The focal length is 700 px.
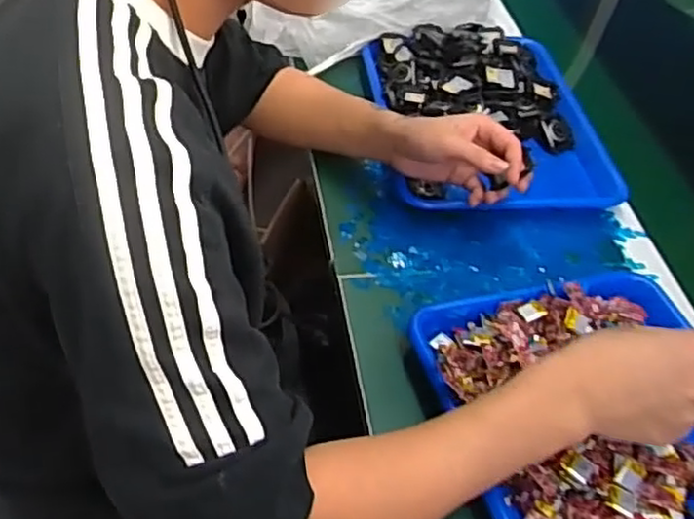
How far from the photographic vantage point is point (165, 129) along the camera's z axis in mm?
392

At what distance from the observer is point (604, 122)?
3.142 ft

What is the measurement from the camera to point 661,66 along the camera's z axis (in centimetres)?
126.5

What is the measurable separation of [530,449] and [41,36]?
0.391 meters

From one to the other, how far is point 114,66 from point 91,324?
0.149m

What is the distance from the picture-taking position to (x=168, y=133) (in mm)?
391

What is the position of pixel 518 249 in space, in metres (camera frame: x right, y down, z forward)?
(0.167, -0.010, 0.713)

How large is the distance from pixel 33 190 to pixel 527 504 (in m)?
0.395

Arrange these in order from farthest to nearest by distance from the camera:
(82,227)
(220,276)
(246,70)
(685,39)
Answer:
(685,39), (246,70), (220,276), (82,227)

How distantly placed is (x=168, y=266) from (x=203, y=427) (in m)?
0.101

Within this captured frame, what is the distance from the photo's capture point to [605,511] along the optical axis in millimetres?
504

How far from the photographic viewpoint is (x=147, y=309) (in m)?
0.386

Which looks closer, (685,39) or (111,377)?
(111,377)

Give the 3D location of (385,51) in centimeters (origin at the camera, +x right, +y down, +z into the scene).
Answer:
(4.5, -25.9, 87.8)

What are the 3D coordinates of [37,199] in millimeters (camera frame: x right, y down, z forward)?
(-171, -34, 375)

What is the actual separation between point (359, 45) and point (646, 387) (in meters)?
0.572

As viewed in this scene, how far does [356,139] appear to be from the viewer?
716 mm

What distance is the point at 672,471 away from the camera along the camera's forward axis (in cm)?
53.7

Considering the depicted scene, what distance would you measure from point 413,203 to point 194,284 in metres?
0.366

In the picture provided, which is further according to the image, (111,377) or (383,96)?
(383,96)

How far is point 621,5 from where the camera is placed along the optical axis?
4.404ft

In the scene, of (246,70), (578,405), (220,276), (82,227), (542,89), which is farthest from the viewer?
(542,89)

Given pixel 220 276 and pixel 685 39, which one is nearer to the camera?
pixel 220 276
